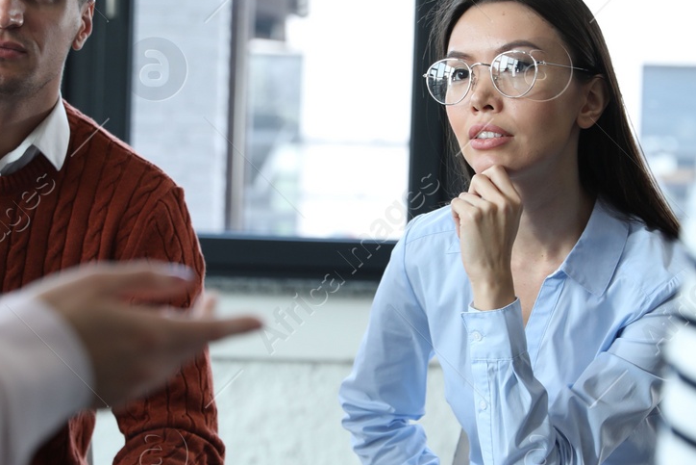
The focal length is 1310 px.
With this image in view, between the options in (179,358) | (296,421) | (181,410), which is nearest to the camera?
(179,358)

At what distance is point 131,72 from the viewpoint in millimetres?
3131

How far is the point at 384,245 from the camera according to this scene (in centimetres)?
314

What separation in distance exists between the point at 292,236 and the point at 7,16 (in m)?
1.23

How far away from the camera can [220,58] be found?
3225 mm

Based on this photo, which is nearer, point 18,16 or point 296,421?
point 18,16

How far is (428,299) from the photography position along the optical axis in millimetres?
2068

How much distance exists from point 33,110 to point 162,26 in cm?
113

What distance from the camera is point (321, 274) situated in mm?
3110

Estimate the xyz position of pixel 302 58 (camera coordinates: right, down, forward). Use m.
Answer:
(-0.11, -0.43, 3.23)

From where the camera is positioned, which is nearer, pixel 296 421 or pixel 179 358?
pixel 179 358

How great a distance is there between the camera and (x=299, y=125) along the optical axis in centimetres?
324

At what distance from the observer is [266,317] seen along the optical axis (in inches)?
120

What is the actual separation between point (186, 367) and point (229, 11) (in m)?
1.44

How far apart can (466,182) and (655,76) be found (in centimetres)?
105

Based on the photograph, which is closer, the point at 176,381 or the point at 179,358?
the point at 179,358

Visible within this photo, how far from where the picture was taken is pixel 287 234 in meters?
3.20

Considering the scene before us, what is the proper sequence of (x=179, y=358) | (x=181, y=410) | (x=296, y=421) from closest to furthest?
(x=179, y=358)
(x=181, y=410)
(x=296, y=421)

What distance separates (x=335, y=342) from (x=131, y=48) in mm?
846

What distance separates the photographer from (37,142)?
2043 mm

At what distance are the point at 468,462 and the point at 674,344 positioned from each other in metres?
1.27

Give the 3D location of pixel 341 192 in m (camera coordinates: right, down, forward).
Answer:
(-0.02, -0.10, 3.21)

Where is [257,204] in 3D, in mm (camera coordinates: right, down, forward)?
(-223, -68, 3227)
